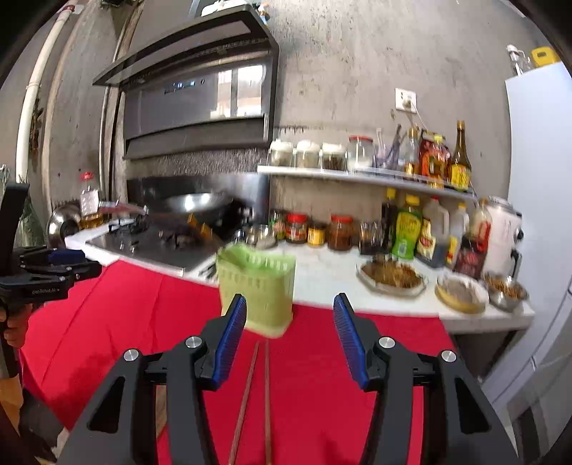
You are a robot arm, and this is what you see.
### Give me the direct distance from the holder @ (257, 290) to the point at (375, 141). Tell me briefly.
Around 611 mm, point to point.

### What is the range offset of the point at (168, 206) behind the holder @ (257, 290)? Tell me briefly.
It's 471 mm deeper.

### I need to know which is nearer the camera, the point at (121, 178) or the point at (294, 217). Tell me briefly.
The point at (294, 217) is closest.

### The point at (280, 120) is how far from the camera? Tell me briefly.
Approximately 766 mm.

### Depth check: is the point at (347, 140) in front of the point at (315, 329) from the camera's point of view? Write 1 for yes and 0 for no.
0

